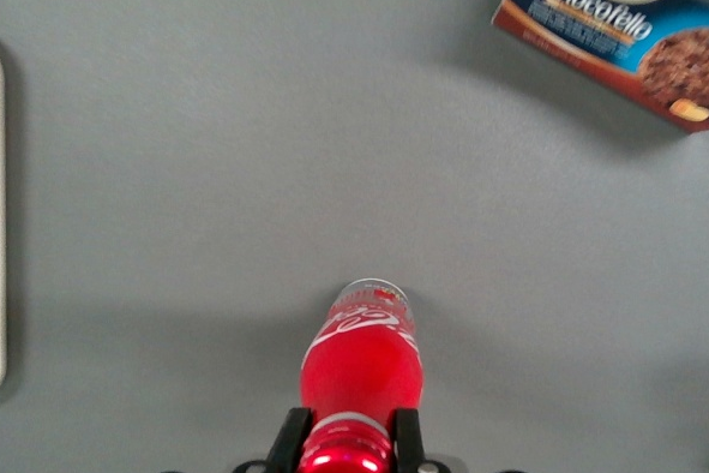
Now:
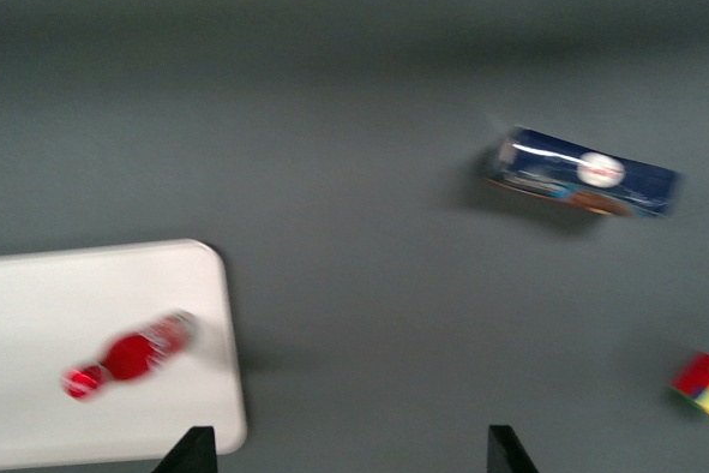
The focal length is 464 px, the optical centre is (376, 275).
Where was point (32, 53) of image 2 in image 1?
out of view
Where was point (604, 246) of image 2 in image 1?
[676, 188]
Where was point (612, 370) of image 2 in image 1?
[642, 400]
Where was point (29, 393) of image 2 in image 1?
out of view
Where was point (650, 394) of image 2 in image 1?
[694, 451]
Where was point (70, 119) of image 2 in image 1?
out of view
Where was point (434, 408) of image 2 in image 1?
hidden
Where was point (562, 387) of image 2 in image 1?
[554, 411]
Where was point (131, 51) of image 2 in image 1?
out of view
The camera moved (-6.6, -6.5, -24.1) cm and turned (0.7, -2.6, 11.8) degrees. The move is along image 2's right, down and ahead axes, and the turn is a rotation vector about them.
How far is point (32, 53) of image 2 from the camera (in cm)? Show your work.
Match in image 1: out of view, so can't triangulate
Depth by eye ≈ 53.6 cm
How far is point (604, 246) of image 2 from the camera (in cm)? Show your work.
Match in image 1: (676, 188)
Lens distortion: small
Corrected for the turn = (676, 188) rotated by (-0.7, 2.6, -11.8) degrees = (681, 128)
Shift in y = 128 − 246 = -118 px
Pixels from centre = 128 − 275 = -147 px
Depth = (focal length × move down − pixels from centre × move ahead) / shift = (464 × (-6.5) − (-147) × (-24.1)) / (-118) = (-3016 − 3542.7) / (-118) = -6558.7 / (-118) = 55.6 cm
